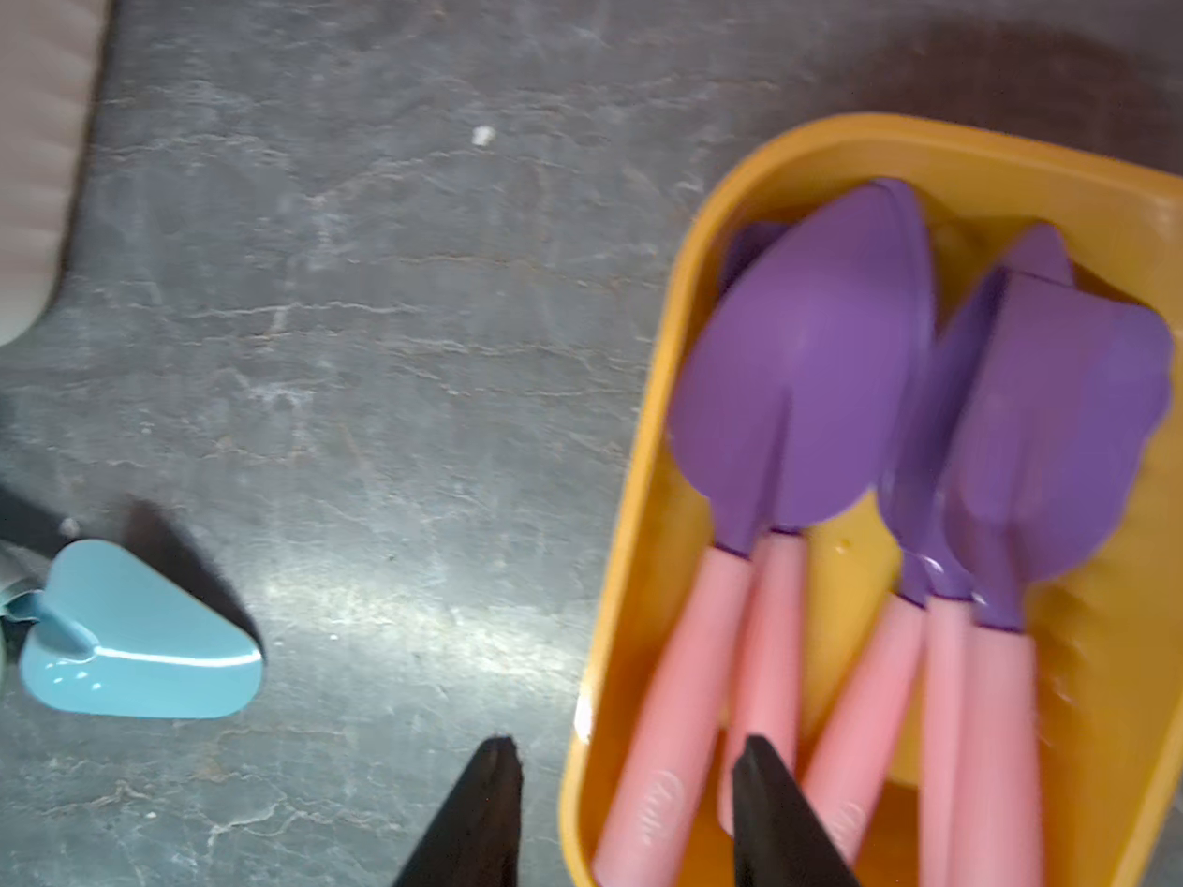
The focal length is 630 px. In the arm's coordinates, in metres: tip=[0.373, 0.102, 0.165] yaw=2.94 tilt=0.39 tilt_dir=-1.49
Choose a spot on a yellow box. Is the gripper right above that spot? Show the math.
Yellow box: pixel (1131, 624)
Going straight down, the gripper lands at: (666, 521)
Gap right in the image ≈ 0.145 m
Gap up in the image ≈ -0.016 m
Image right, in the arm's axes = (cos(yaw), sin(yaw)) = (cos(2.94), sin(2.94)) = (-0.980, 0.200)
Image up, in the arm's axes = (-sin(yaw), cos(yaw)) = (-0.200, -0.980)
Move = gap right × image right + gap up × image up = 0.145 × (-0.980, 0.200) + (-0.016) × (-0.200, -0.980) = (-0.139, 0.045) m
New position = tip + move = (0.373, 0.102) + (-0.139, 0.045) = (0.234, 0.147) m
Length of the move = √((-0.139)² + 0.045²) = 0.146 m
Lined up (within 0.02 m)? 0.146 ≥ 0.02, so no
